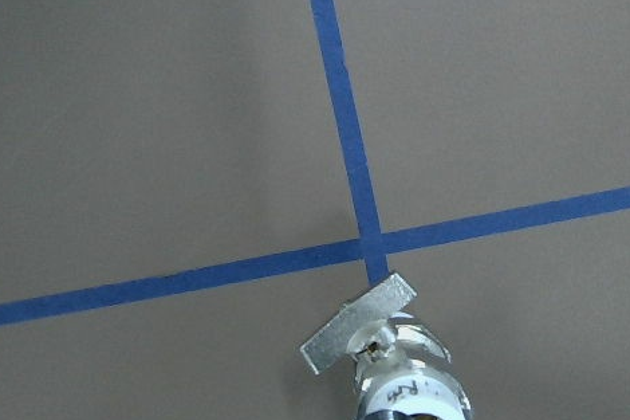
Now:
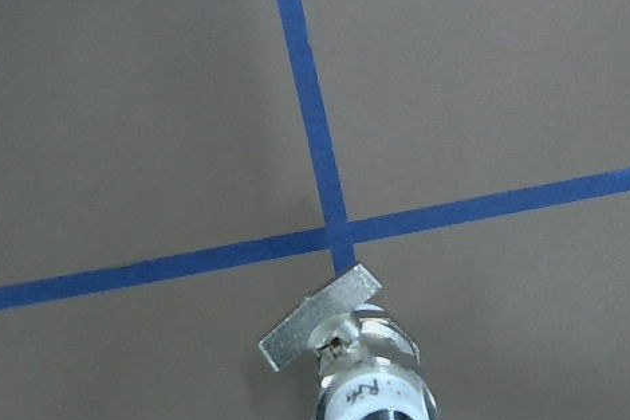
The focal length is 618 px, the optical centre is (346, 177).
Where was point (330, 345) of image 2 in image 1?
[368, 350]
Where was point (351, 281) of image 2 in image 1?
[388, 289]
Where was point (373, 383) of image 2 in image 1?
[412, 384]
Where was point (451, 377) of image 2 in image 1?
[479, 383]
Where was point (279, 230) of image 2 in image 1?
[316, 241]
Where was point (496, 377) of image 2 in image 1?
[523, 384]
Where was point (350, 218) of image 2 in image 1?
[383, 229]
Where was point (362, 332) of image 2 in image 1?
[397, 338]
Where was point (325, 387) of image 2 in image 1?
[364, 388]
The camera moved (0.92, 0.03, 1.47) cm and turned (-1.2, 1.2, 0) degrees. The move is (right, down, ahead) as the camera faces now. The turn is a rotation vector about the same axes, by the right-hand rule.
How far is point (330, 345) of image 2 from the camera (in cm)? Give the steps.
Match in image 1: (368, 350)
Lens distortion: small
With the camera's turn undone = (368, 350) rotated by (1.2, -1.2, 0) degrees = (355, 336)
Disparity in x = 355 − 330 = 25 px
Pixels from centre = 355 − 346 = 9 px
Depth = (focal length × move right − pixels from centre × move ahead) ÷ disparity = (618 × 0.92 − 9 × 1.47) ÷ 25 = (568.56 − 13.23) ÷ 25 = 555.33 ÷ 25 = 22.2 cm
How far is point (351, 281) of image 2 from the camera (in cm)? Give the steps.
Match in image 1: (388, 289)
Lens distortion: small
With the camera's turn undone = (388, 289) rotated by (1.2, -1.2, 0) degrees = (375, 276)
Disparity in x = 375 − 351 = 24 px
Pixels from centre = 375 − 346 = 29 px
Depth = (focal length × move right − pixels from centre × move ahead) ÷ disparity = (618 × 0.92 − 29 × 1.47) ÷ 24 = (568.56 − 42.63) ÷ 24 = 525.93 ÷ 24 = 21.9 cm
